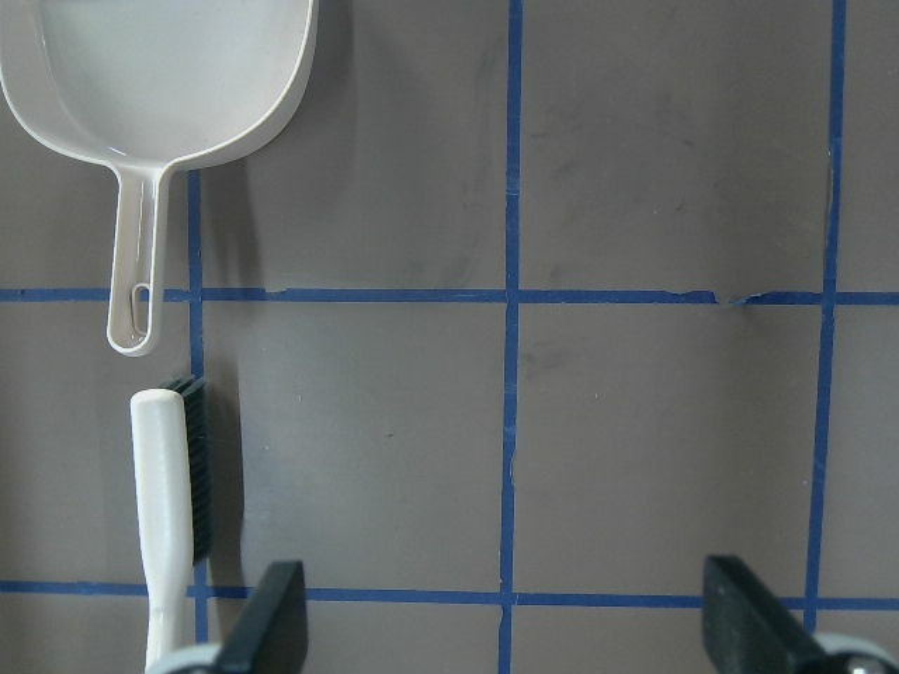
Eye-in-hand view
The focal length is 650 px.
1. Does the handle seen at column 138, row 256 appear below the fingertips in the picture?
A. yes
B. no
B
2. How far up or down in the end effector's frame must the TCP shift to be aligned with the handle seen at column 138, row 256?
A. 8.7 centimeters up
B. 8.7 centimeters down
A
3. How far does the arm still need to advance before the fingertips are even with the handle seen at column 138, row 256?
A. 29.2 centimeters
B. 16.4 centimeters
A
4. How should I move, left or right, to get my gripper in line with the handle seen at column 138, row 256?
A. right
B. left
B
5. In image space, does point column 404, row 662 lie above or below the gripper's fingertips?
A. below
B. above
A
